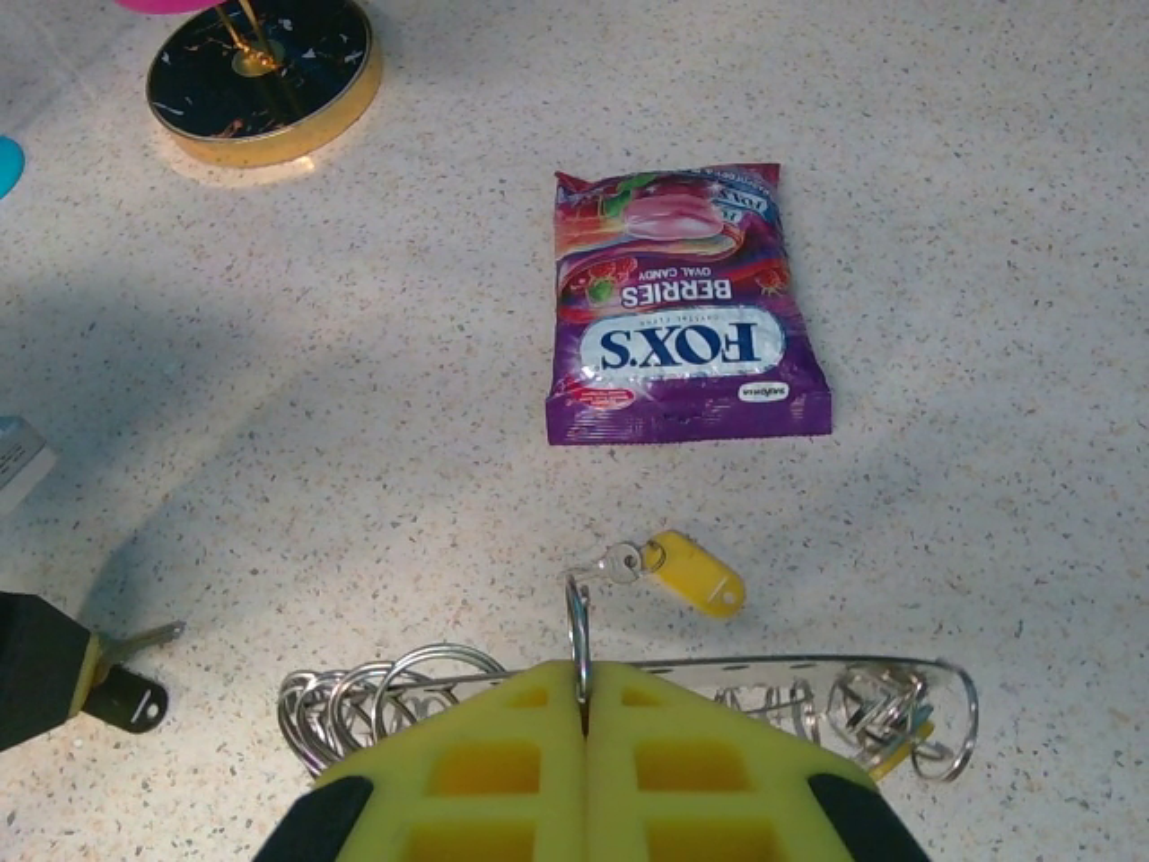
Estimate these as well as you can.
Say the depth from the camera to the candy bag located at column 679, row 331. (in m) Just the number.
0.336
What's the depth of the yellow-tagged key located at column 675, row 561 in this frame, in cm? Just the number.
31.8
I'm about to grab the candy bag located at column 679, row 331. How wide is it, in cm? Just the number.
11.6
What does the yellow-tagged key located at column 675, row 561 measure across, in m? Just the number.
0.023
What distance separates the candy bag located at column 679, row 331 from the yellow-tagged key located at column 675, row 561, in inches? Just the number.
4.3
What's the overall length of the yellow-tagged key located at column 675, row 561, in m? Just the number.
0.049
